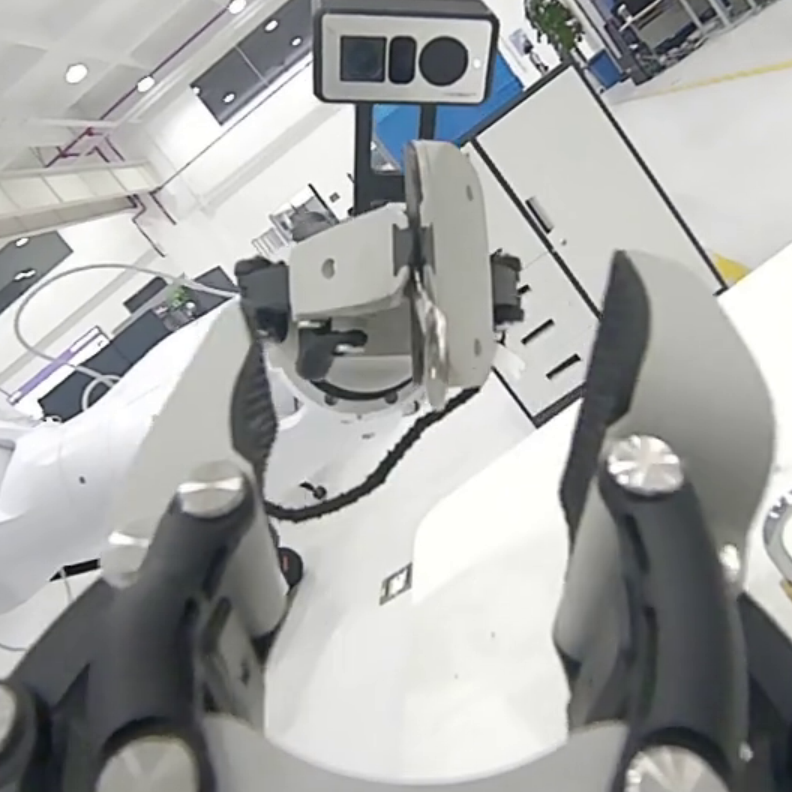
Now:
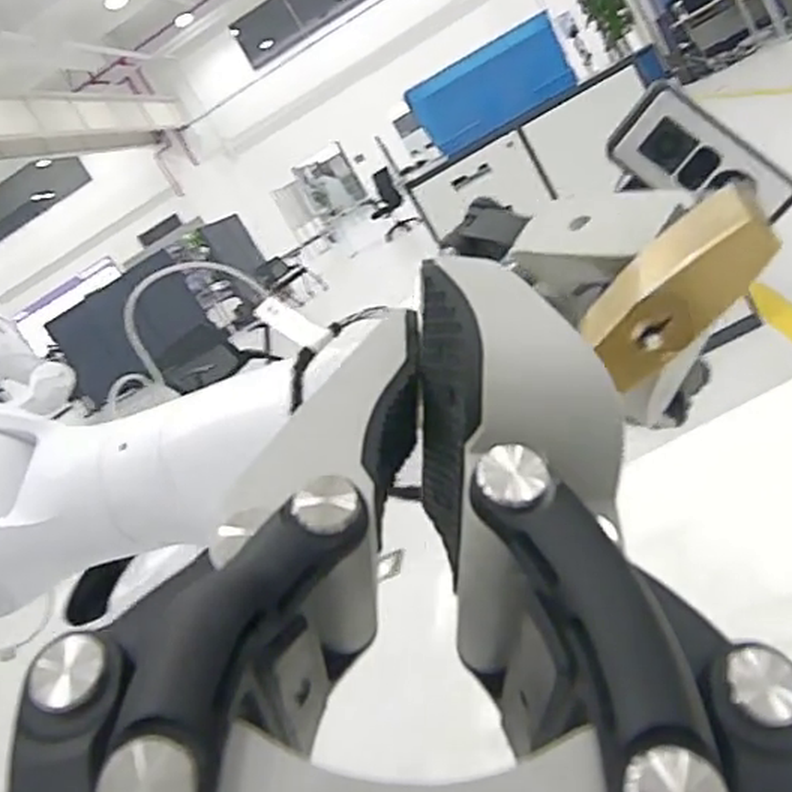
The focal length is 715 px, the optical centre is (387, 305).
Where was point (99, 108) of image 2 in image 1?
[71, 181]
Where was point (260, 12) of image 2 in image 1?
[219, 68]
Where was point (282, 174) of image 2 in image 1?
[260, 223]
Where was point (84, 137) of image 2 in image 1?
[59, 210]
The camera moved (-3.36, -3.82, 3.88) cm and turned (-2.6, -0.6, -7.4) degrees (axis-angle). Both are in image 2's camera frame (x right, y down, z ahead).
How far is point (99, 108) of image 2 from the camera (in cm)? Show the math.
Match in image 1: (71, 181)
Lens distortion: small
Without the rotation = (71, 181) rotated by (2.6, 0.6, 7.4) degrees = (97, 108)
Disparity in x = 97 - 99 = -2 px, too small to triangulate
Estimated depth ≈ 692.5 cm
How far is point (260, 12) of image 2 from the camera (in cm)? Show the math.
Match in image 1: (219, 68)
Lens distortion: small
Without the rotation = (219, 68) rotated by (2.6, 0.6, 7.4) degrees = (259, 12)
Disparity in x = 259 - 260 = -1 px, too small to triangulate
Estimated depth ≈ 677.1 cm
